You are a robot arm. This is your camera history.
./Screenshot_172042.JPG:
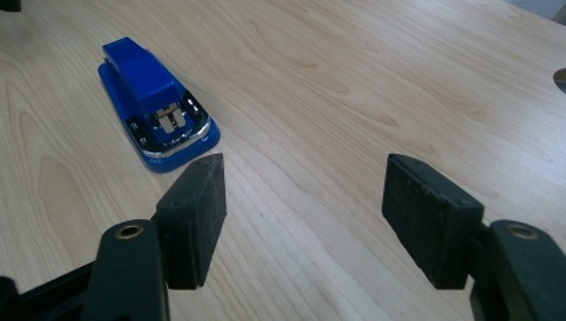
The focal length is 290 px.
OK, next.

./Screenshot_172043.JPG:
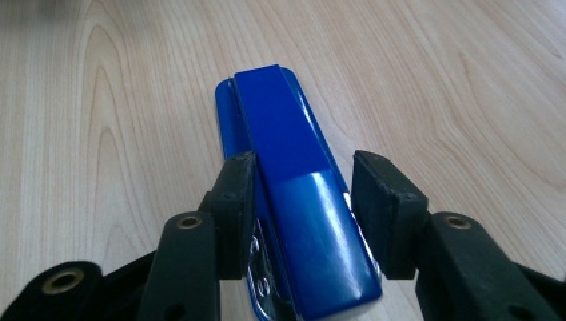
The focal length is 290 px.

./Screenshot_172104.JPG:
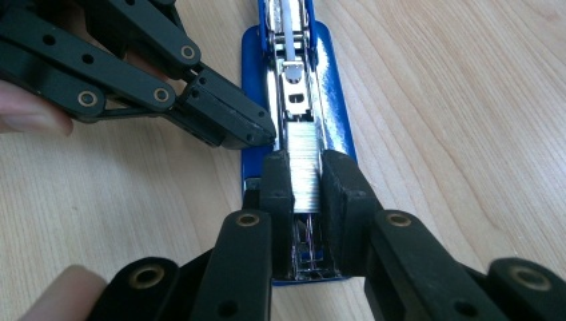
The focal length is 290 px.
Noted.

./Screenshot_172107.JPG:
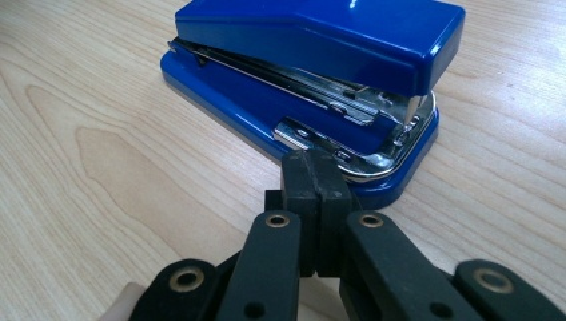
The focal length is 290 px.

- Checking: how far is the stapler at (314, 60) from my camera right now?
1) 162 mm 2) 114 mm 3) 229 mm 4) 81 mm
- 4) 81 mm
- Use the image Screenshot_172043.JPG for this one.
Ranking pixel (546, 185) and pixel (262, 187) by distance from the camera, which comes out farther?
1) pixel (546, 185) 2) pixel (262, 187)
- 1) pixel (546, 185)
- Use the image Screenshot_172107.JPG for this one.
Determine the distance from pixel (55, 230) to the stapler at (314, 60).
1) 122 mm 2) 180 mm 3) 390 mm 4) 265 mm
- 1) 122 mm
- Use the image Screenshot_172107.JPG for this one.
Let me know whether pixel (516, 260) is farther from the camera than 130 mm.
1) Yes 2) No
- 2) No
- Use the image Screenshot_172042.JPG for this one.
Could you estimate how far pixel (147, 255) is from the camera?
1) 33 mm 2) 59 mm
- 2) 59 mm
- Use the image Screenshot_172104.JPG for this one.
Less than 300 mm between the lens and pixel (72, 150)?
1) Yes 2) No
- 1) Yes
